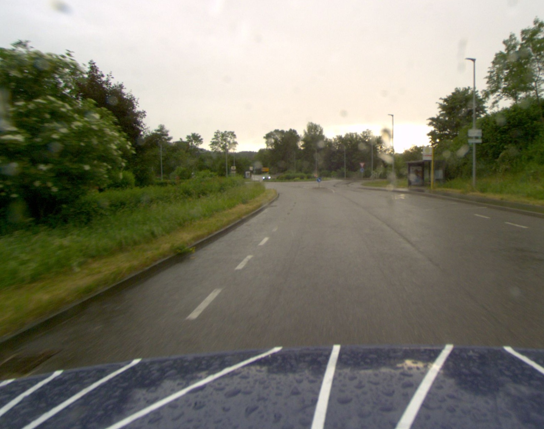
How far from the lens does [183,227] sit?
10.4 meters

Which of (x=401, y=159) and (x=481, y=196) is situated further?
(x=401, y=159)

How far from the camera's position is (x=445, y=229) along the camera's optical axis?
8423 mm

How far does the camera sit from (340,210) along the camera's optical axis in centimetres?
1474

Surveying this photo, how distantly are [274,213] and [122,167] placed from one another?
7800 millimetres

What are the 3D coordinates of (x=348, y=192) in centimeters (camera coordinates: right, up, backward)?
(684, 188, -2804)

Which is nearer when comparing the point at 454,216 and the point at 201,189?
the point at 454,216

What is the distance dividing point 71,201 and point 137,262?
3437 mm

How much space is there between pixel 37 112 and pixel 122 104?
12.2 m

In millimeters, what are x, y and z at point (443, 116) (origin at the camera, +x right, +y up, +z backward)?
(19237, 10887, -33341)

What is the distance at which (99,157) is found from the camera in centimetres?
788

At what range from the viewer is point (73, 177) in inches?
302

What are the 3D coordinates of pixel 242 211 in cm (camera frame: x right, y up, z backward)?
(-112, 20, -1556)

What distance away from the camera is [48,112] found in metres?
7.28

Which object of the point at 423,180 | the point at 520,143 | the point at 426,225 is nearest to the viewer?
the point at 426,225

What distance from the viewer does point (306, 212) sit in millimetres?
15144

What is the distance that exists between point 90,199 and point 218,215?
13.9 feet

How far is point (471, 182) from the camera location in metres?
20.6

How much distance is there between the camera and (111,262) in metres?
6.95

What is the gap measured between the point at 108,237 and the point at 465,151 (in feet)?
85.8

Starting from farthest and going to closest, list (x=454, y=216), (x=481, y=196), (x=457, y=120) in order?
(x=457, y=120) > (x=481, y=196) > (x=454, y=216)

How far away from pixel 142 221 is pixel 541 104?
22.9 m

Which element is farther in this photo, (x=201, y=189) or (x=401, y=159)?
(x=401, y=159)
